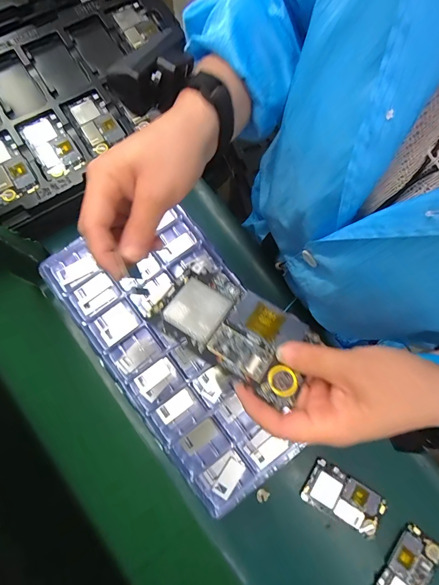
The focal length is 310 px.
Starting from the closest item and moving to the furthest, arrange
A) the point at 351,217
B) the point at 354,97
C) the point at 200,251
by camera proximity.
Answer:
the point at 354,97
the point at 351,217
the point at 200,251

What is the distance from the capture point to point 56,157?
0.530 meters

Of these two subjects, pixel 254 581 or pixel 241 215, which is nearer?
pixel 254 581

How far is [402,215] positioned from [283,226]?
0.145 metres

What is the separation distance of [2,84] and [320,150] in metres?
0.644

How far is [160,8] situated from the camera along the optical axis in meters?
0.612

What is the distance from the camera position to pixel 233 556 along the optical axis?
494 millimetres

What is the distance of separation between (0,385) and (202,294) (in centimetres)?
55.0

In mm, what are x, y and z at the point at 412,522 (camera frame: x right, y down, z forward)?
(305, 363, 494)

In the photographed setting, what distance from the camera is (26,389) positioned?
60.8 centimetres

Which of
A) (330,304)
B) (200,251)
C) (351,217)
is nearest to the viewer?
(351,217)

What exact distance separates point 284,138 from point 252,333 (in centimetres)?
16.7

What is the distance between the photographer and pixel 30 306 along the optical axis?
0.591m

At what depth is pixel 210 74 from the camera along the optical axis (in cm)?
23.2

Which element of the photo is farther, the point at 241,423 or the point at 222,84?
the point at 241,423

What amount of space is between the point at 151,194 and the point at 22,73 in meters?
0.597

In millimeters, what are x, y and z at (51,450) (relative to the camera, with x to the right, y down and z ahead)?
(-326, 306, 607)

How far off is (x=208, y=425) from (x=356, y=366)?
9.52 inches

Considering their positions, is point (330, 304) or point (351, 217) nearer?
point (351, 217)

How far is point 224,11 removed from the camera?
23.5cm

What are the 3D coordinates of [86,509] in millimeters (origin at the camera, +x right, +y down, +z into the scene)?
(-248, 406, 586)

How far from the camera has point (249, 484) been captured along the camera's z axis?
373mm

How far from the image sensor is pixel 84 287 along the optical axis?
0.418 m
